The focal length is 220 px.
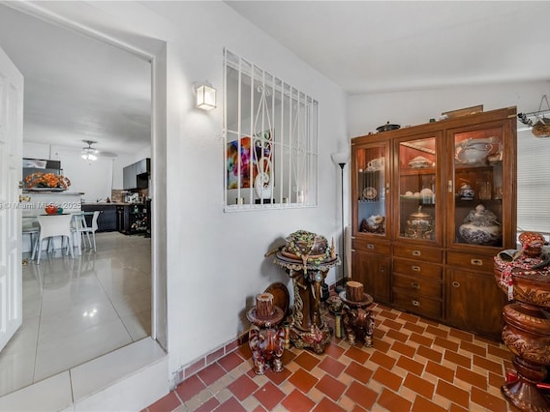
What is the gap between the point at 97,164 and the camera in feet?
22.4

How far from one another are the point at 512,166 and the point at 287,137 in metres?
1.95

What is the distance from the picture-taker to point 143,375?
4.03ft

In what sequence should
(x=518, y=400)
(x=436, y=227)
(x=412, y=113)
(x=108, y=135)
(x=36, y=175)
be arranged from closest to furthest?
(x=518, y=400) < (x=436, y=227) < (x=412, y=113) < (x=36, y=175) < (x=108, y=135)

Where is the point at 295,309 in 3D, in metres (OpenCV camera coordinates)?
(0.17, 0.88, 1.88)

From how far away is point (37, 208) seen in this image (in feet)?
14.4

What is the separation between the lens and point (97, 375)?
1.17 m

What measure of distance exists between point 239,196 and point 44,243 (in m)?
4.77

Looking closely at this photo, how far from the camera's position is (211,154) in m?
1.59

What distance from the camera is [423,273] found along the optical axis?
7.30 feet

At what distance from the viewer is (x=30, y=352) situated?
138 cm

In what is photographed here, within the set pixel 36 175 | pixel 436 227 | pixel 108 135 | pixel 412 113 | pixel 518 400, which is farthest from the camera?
pixel 108 135

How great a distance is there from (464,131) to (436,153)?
0.85 feet

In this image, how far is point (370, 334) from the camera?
180 cm

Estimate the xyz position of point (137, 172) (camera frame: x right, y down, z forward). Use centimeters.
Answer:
(-411, -99, 643)

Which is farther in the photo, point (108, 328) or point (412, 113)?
point (412, 113)

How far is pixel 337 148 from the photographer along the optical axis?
2.95 m

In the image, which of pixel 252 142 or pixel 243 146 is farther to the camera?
pixel 243 146

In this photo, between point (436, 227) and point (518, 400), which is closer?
point (518, 400)

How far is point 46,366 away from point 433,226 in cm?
316

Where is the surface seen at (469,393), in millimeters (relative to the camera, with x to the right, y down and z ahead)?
(1160, 1124, 1375)

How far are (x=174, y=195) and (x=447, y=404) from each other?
6.59 feet

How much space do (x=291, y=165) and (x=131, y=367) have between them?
2079 millimetres
